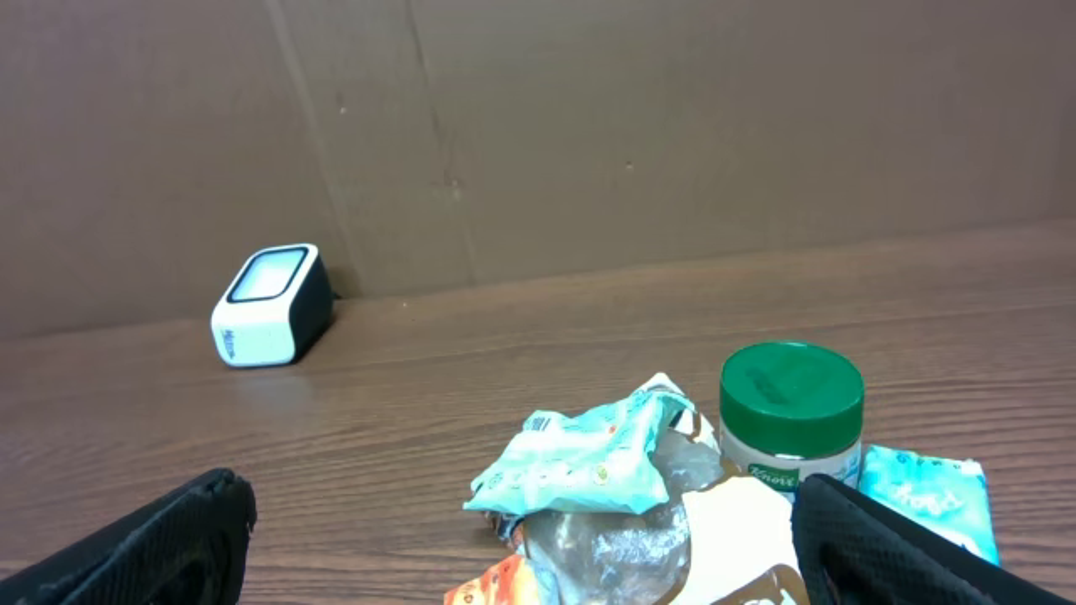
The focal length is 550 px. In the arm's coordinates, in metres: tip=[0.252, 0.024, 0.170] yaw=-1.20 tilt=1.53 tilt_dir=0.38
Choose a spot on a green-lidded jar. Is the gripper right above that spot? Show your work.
Green-lidded jar: at (794, 392)
Going straight down, the gripper lands: below the image
Error right in the image ≈ 0.107 m
Error up in the image ≈ 0.141 m
Image right, in the arm's axes = (cos(yaw), sin(yaw)) = (cos(-1.20), sin(-1.20)) = (0.362, -0.932)
Image up, in the arm's axes = (-sin(yaw), cos(yaw)) = (0.932, 0.362)
Move = error right × image right + error up × image up = 0.107 × (0.362, -0.932) + 0.141 × (0.932, 0.362) = (0.170, -0.049) m
New position = tip + move = (0.252, 0.024) + (0.170, -0.049) = (0.422, -0.025) m
Distance to move = √(0.170² + (-0.049)²) = 0.177 m
Lined up (within 0.02 m)? 0.177 ≥ 0.02, so no
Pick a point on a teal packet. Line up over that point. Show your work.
Teal packet: at (932, 488)
Going straight down, the gripper lands: below the image
Error right in the image ≈ 0.166 m
Error up in the image ≈ 0.121 m
Image right, in the arm's axes = (cos(yaw), sin(yaw)) = (cos(-1.20), sin(-1.20)) = (0.362, -0.932)
Image up, in the arm's axes = (-sin(yaw), cos(yaw)) = (0.932, 0.362)
Move = error right × image right + error up × image up = 0.166 × (0.362, -0.932) + 0.121 × (0.932, 0.362) = (0.173, -0.111) m
New position = tip + move = (0.252, 0.024) + (0.173, -0.111) = (0.425, -0.087) m
Distance to move = √(0.173² + (-0.111)²) = 0.206 m
Lined up before moving (within 0.02 m)? 0.206 ≥ 0.02, so no
